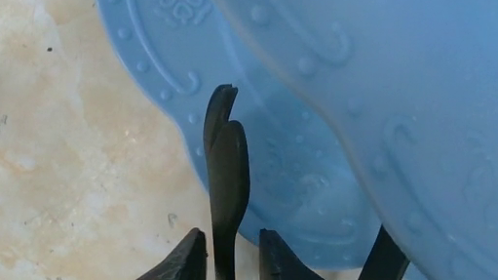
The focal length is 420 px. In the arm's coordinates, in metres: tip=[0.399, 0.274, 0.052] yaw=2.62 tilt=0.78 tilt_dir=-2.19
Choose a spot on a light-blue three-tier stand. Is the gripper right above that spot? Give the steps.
Light-blue three-tier stand: pixel (466, 89)
Where the gripper would land: (234, 237)
Gap right in the picture ≈ 0.032 m
Gap up in the picture ≈ 0.043 m
Picture right, in the arm's axes = (cos(yaw), sin(yaw)) = (cos(2.62), sin(2.62)) = (-0.867, 0.498)
Picture up, in the arm's axes = (-sin(yaw), cos(yaw)) = (-0.498, -0.867)
Move = gap right · picture right + gap up · picture up = 0.032 · (-0.867, 0.498) + 0.043 · (-0.498, -0.867) = (-0.049, -0.021) m
Goal = tip + move = (0.399, 0.274) + (-0.049, -0.021) = (0.350, 0.253) m
Length of the move = √((-0.049)² + (-0.021)²) = 0.053 m
Lined up (within 0.02 m)? 0.053 ≥ 0.02, so no
